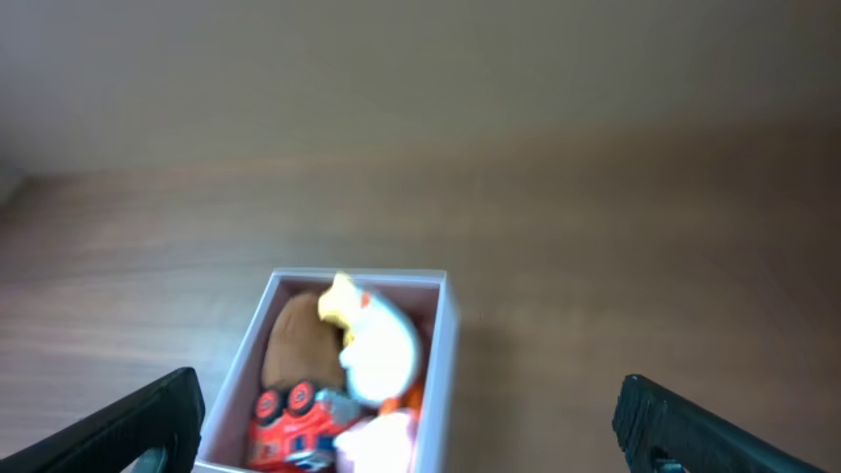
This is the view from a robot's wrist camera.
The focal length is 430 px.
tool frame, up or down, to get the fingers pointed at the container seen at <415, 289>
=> For pointing at the container seen at <415, 289>, the required vertical shift in the end effector's frame is down.
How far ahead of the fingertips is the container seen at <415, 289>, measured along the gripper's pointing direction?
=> Measured along the approach axis, the fingertips are short of the container seen at <415, 289> by 11.6 inches.
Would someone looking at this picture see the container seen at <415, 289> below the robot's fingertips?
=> No.
